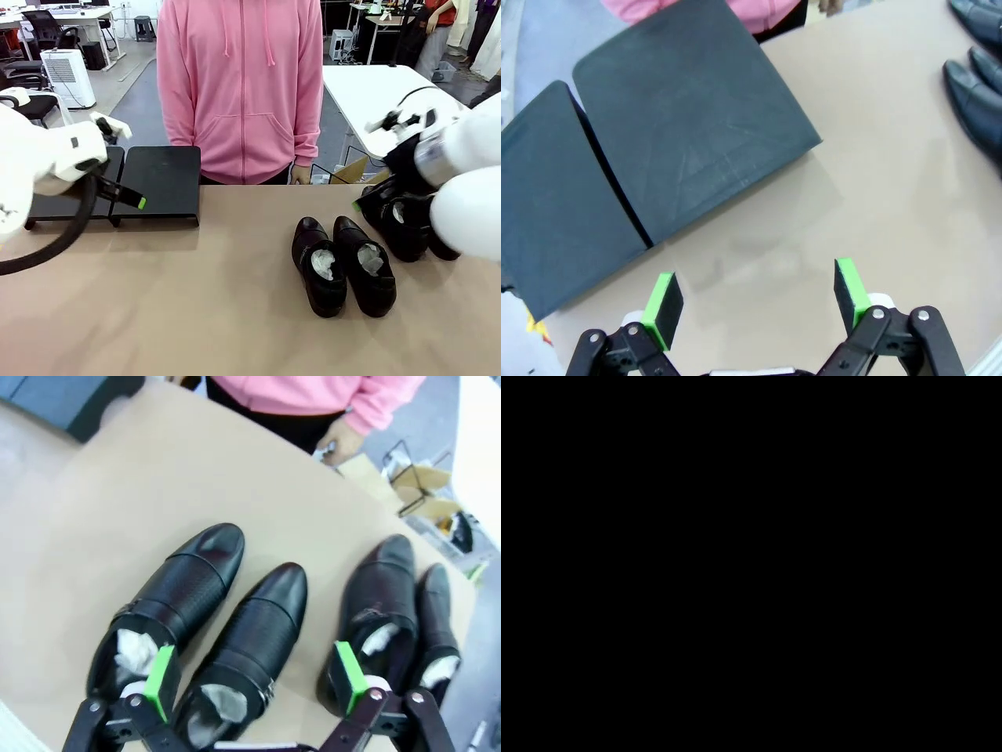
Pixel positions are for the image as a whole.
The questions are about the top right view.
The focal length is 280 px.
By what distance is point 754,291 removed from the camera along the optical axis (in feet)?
1.072

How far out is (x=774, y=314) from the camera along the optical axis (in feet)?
1.043

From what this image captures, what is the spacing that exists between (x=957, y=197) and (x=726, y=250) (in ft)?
1.077

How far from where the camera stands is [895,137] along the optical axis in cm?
35.9

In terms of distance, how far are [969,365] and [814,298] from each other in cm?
27.8

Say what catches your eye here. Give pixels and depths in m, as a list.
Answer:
- stand (690, 150): 0.295 m

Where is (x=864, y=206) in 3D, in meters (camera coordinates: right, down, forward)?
(0.140, 0.017, 0.341)

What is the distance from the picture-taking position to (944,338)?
0.071 meters

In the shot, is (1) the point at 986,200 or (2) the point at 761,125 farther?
(1) the point at 986,200

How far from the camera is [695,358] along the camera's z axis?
1.014ft

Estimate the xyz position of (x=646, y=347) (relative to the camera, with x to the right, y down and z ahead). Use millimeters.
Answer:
(-37, 53, 83)

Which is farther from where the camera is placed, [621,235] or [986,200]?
[986,200]

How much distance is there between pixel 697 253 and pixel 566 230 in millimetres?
165

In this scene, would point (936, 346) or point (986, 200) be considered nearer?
point (936, 346)

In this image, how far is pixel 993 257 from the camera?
0.304 meters

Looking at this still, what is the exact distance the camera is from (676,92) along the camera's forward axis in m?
0.295

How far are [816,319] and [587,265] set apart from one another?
27.7 cm

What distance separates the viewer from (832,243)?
0.334 metres
